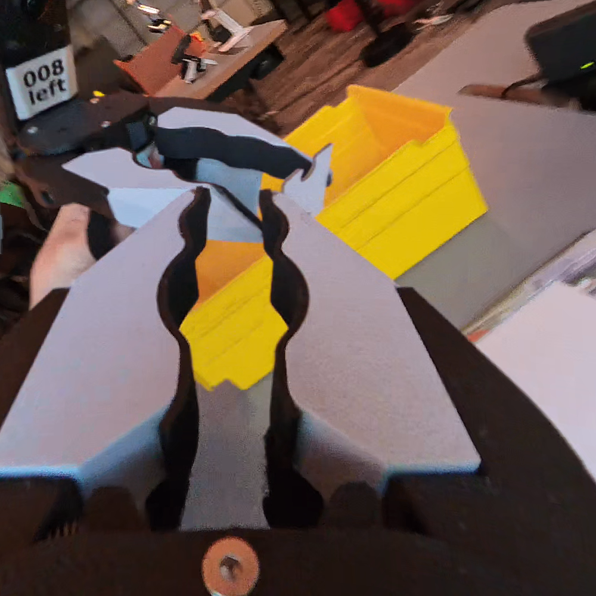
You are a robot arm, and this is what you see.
(1) Estimate depth: pixel (289, 488).
Solution: 347 mm
(2) Depth order question: does pixel (310, 497) come after pixel (123, 501) going away from the camera? True or false?
Solution: true
(3) Estimate the depth separation of pixel (561, 94) relative to pixel (11, 481).
Solution: 409 mm
(4) How far apart, point to point, are pixel (441, 368) and pixel (561, 94)?
Solution: 494 mm
(5) How far is pixel (109, 268) from me, looking through this camera?
Solution: 96 mm
(6) Estimate how far pixel (109, 268) lies from pixel (11, 481) in the physical scene.
Solution: 45 mm
(7) I'd like the distance from the camera to pixel (441, 368).
Solution: 84 mm
